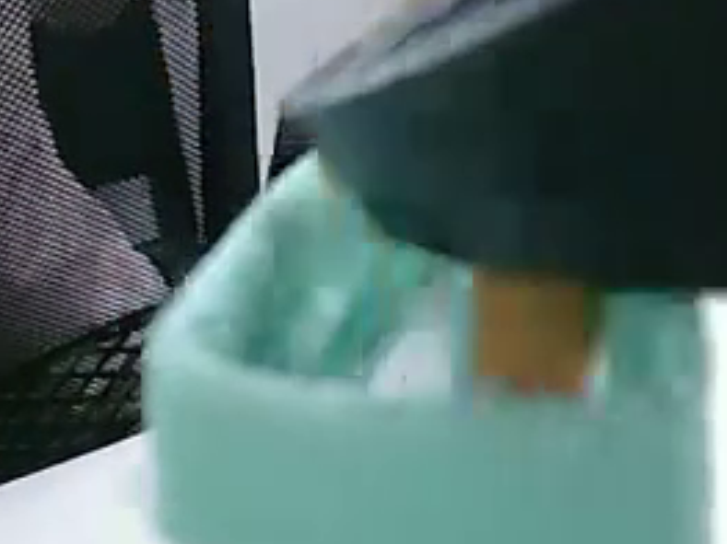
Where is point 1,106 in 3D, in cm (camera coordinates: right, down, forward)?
(-17.8, -8.1, 62.8)

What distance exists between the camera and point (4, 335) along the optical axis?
2.231 feet

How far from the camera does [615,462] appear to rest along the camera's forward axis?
0.067 meters

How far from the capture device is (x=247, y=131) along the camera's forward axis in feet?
2.372

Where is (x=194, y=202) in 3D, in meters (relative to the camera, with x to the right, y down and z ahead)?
(-0.098, -0.040, 0.731)

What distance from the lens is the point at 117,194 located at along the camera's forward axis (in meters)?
0.697

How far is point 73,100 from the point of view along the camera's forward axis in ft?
2.143

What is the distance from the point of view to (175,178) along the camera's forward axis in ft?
2.343

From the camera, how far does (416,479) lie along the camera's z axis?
67 mm

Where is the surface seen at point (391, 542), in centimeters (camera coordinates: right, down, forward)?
(0.2, 1.5, 6.8)

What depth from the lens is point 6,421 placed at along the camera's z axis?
0.669 m

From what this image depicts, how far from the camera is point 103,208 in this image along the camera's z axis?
2.276 feet
